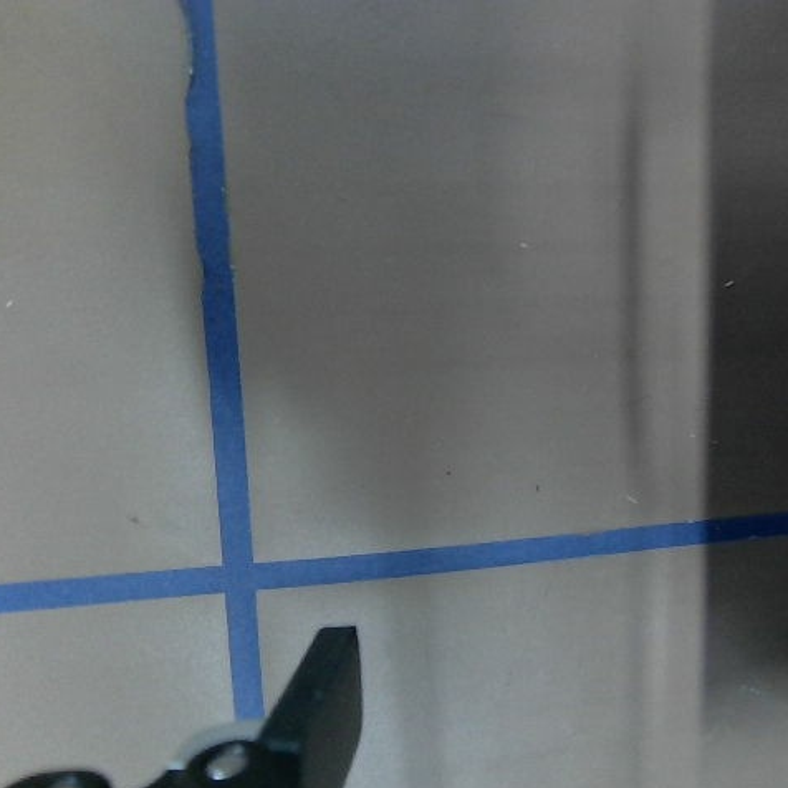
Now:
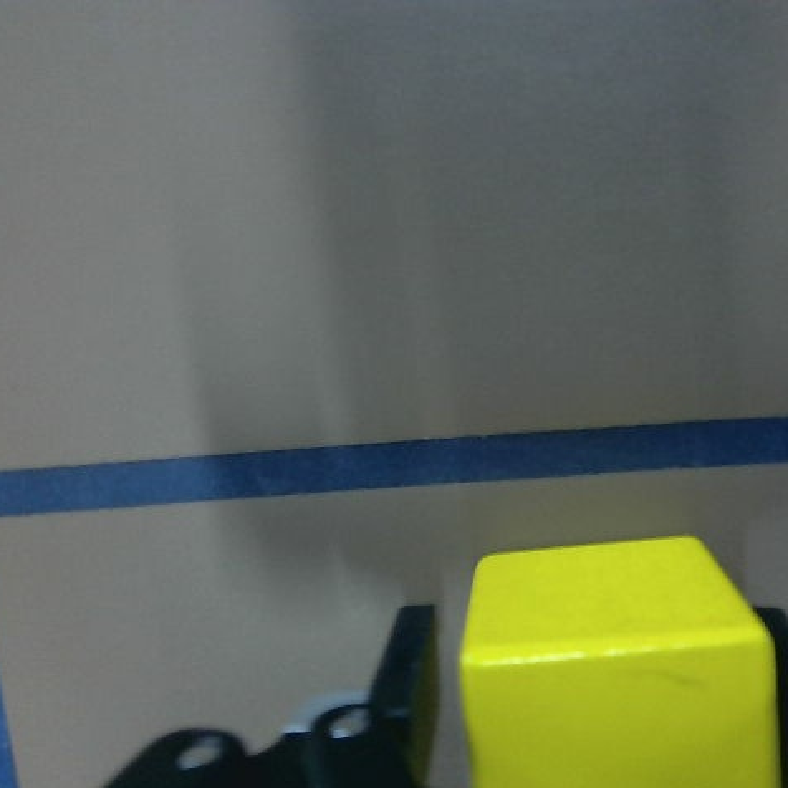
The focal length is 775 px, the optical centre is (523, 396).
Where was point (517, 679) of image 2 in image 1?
out of view
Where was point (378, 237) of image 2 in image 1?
out of view
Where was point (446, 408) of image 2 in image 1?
out of view
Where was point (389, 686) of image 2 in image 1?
on the gripper
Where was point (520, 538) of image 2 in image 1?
out of view
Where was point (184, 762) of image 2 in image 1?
on the gripper
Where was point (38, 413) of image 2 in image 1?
out of view
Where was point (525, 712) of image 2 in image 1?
out of view
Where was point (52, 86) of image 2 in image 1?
out of view
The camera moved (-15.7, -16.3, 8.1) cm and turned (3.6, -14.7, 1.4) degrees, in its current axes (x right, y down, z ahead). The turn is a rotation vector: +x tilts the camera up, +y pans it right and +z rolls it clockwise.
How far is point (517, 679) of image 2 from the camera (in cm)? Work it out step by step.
Same point in image 1: out of view, so can't triangulate
Estimated depth ≈ 12.2 cm
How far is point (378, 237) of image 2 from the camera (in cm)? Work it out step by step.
Same point in image 1: out of view, so can't triangulate
Estimated depth ≈ 16.2 cm
